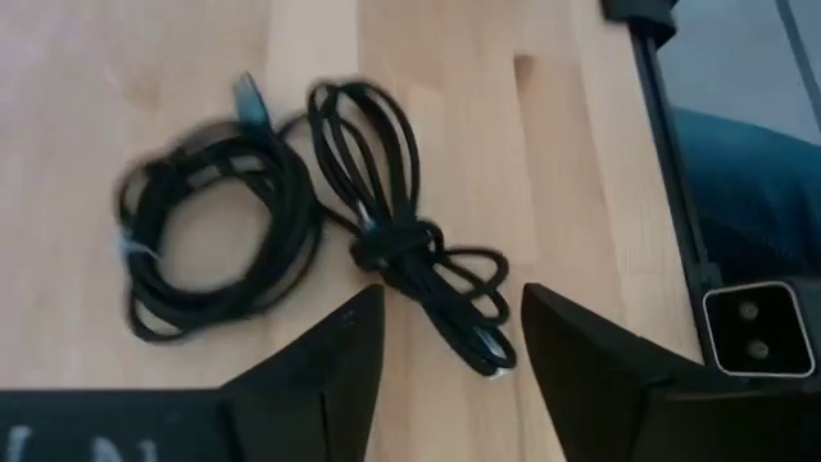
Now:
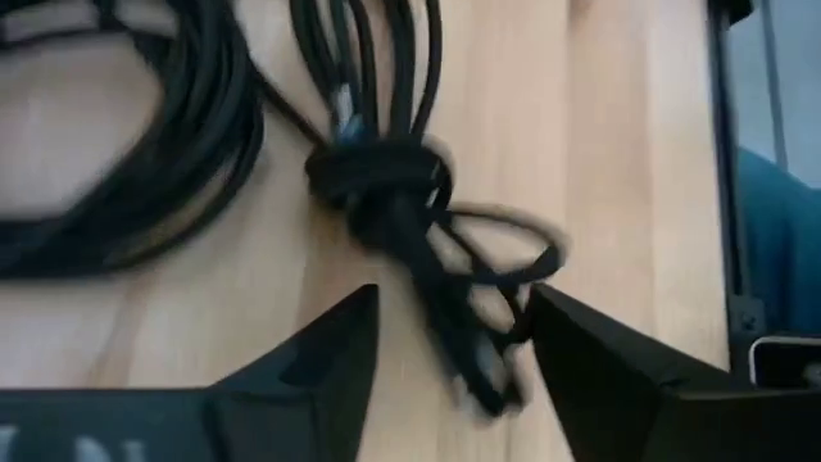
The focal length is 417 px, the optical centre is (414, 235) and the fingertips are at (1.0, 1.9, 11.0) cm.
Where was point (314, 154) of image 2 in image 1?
[354, 243]
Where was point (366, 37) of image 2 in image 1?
[368, 155]
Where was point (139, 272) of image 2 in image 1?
[266, 313]
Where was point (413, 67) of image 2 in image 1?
[402, 170]
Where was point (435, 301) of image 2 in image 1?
[437, 318]
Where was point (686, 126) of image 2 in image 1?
[627, 127]
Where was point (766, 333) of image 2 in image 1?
[720, 287]
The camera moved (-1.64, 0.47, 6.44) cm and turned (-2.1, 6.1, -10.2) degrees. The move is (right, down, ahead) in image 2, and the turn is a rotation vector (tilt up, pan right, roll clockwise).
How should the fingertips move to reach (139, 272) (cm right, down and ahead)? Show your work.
In image 1: (266, 313)
Lens distortion: small
Without the rotation = (266, 313) rotated by (2.1, -6.1, 10.2) degrees = (204, 268)
Parallax in x = 204 - 139 = 65 px
Pixels from centre = 204 - 414 = -210 px
Depth = (focal length × move right - pixels from centre × move ahead) / parallax = (417 × (-1.64) - (-210) × 6.44) / 65 = (-683.88 - (-1352.4)) / 65 = 668.52 / 65 = 10.3 cm
Right of the camera = (x - centre x) × depth / focal length = (139 - 414) × 10.3 / 417 = -6.8 cm
Down from the camera = (y - centre y) × depth / focal length = (272 - 235) × 10.3 / 417 = 0.9 cm
From the fingertips = (right, down, depth) - fingertips = (-6.8, 0.9, 10.3) - (1.0, 1.9, 11.0) = (-7.8, -1.0, -0.7) cm
Is that point where the fingertips would close? no
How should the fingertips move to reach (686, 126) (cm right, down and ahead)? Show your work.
In image 1: (627, 127)
Lens distortion: small
Without the rotation = (627, 127) rotated by (2.1, -6.1, 10.2) degrees = (591, 150)
Parallax in x = 591 - 686 = -95 px
Pixels from centre = 591 - 414 = 177 px
Depth = (focal length × move right - pixels from centre × move ahead) / parallax = (417 × (-1.64) - 177 × 6.44) / (-95) = (-683.88 - 1139.88) / (-95) = -1823.76 / (-95) = 19.2 cm
Right of the camera ≈ 12.7 cm
Down from the camera ≈ -5.1 cm
From the fingertips = (right, down, depth) - fingertips = (12.7, -5.1, 19.2) - (1.0, 1.9, 11.0) = (11.7, -7.0, 8.2) cm
Is that point where the fingertips would close? no
